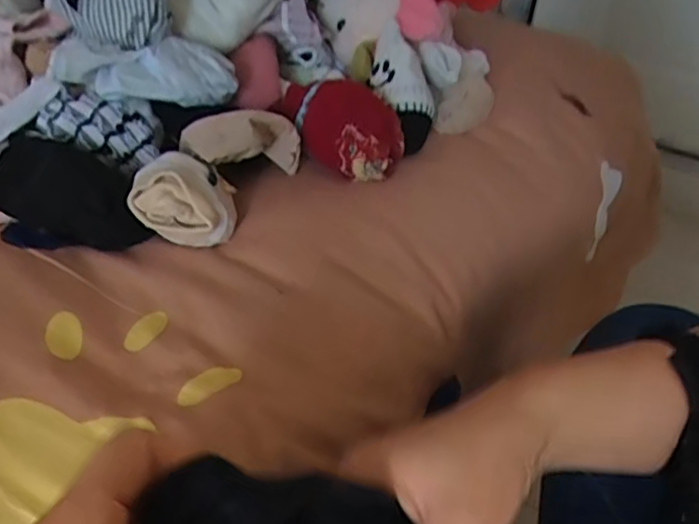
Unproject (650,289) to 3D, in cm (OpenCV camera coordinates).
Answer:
(78.9, 7.2, 165.0)

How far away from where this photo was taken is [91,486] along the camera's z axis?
0.174m

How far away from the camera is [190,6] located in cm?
49.6

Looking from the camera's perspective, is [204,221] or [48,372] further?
[204,221]

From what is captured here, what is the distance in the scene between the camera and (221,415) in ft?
1.003

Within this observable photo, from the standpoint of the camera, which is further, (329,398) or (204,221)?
(204,221)

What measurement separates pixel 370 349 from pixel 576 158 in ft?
1.251

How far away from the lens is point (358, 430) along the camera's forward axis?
0.337 metres

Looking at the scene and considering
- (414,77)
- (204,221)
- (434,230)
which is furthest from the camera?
(414,77)

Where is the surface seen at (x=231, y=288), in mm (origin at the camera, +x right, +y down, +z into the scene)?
(-71, 16, 380)

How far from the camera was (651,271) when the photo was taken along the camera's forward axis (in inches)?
62.61

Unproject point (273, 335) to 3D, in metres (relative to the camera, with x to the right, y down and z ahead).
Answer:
(-0.043, 0.041, 0.355)

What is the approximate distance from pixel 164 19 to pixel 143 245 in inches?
6.87

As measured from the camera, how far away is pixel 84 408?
0.299 m

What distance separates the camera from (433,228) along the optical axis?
45.7 centimetres

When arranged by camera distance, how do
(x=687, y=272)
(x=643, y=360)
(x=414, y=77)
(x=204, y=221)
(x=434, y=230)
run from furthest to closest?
(x=687, y=272) → (x=414, y=77) → (x=434, y=230) → (x=204, y=221) → (x=643, y=360)

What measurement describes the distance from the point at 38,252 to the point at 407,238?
239 mm

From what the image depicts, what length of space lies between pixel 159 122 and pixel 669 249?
4.585ft

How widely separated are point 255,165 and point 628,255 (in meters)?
0.702

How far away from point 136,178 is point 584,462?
1.030 feet

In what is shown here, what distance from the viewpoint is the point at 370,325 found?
0.378 metres

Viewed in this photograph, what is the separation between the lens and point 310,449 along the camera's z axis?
314 mm

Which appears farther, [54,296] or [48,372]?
[54,296]
